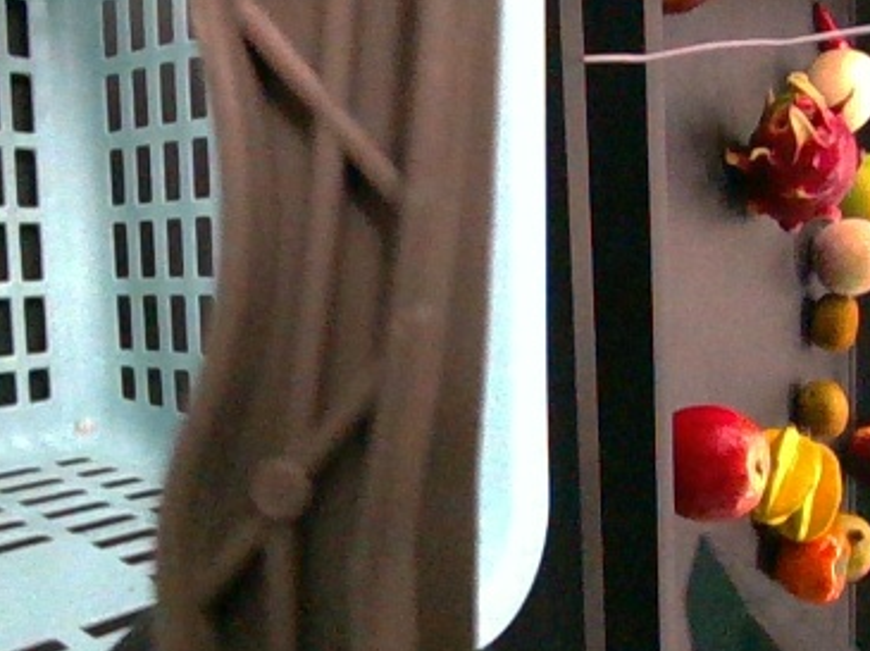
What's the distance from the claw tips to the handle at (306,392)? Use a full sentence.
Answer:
The straight-line distance between the gripper tips and the handle at (306,392) is 4.3 centimetres.
